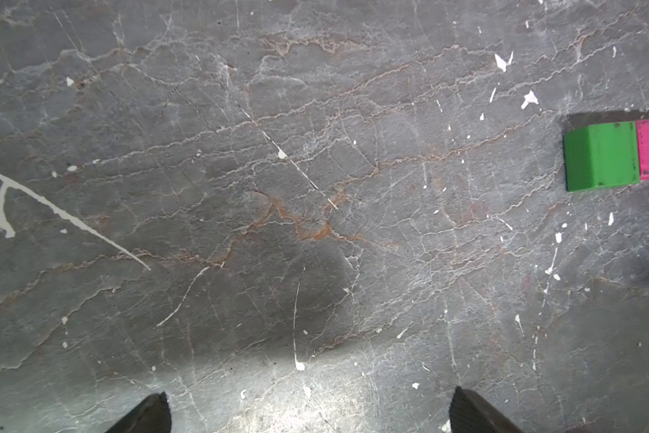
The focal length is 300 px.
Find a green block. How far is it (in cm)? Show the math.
Position in the image: (600, 146)
Edges: (598, 124), (604, 187)
Apparent span = √((604 - 598)² + (187 - 124)²) = 63 px
True span ≈ 3.0 cm
Depth = focal length × true span / apparent span = 300 × 3.0 / 63 = 14.3 cm
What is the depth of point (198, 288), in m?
0.13
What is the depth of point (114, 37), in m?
0.13
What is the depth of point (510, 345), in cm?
15.9
